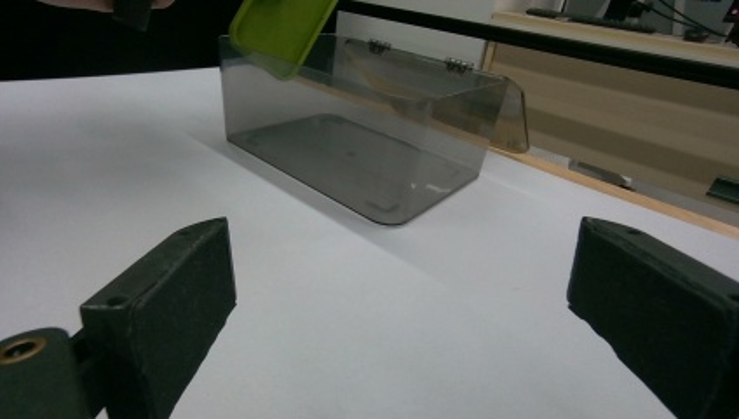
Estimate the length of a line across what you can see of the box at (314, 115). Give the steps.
Physical size ≈ 25.4 cm
Endpoints: (223, 93), (483, 158)
Apparent size = √((483 - 223)² + (158 - 93)²) = 268 px
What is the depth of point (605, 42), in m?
1.165
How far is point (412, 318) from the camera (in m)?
0.212
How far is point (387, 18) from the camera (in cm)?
129.3
